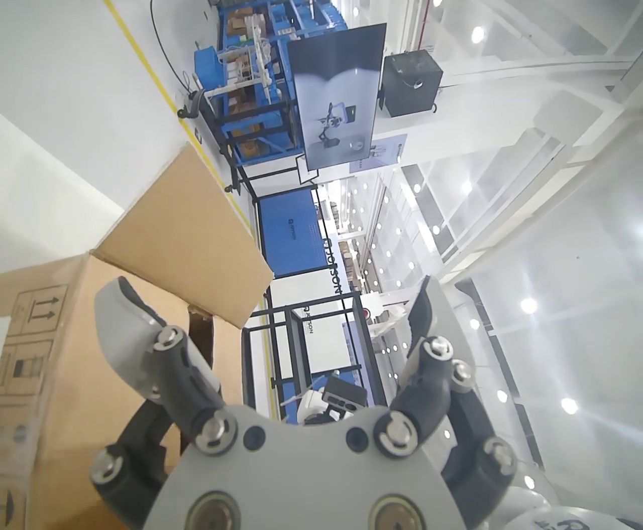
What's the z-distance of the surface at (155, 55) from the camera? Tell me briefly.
5.8 feet, roughly.
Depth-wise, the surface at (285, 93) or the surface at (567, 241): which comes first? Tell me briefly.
Going with the surface at (285, 93).
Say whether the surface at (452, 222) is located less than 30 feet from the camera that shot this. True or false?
True.
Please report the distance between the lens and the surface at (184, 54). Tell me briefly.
It's 7.6 feet away.
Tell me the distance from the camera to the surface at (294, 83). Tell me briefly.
6.7 feet, roughly.
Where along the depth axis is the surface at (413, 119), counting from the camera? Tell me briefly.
Close to 10.7 feet.
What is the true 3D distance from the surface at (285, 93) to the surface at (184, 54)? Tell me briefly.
roughly 3.6 feet
